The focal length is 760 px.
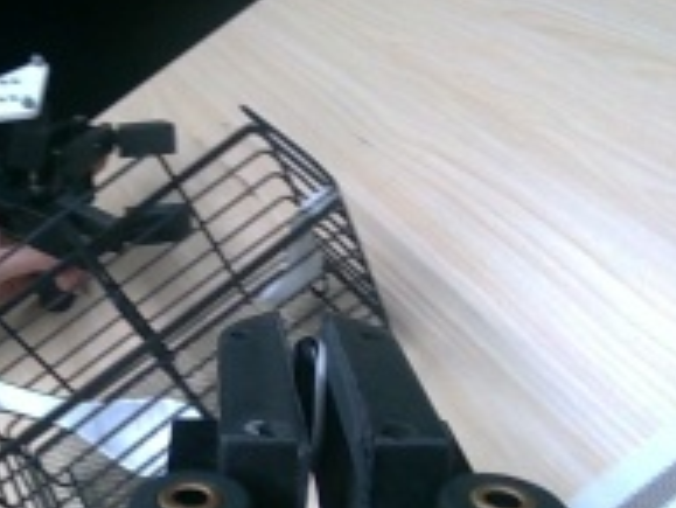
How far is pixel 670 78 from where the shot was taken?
497 millimetres

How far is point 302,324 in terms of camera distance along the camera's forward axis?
45.3 centimetres

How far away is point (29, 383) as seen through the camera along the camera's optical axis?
1.575 ft

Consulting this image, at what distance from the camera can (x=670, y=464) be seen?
0.354m

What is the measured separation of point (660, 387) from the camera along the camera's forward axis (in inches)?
14.90

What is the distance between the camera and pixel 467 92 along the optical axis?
540 millimetres

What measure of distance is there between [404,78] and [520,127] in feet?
0.334

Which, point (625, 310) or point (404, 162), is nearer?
point (625, 310)

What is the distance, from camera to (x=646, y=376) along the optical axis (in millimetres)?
383

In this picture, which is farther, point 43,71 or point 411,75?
point 411,75

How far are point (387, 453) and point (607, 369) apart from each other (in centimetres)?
34.1

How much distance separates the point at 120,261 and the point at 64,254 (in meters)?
0.093

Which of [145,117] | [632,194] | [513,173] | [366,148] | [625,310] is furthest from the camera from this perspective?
[145,117]

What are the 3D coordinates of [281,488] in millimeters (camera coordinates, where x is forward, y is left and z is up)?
(75, 6, -24)

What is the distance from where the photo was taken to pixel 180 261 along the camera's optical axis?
517mm

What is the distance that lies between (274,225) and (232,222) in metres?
0.033

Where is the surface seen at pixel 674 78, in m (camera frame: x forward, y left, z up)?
(0.497, -0.197, 0.103)
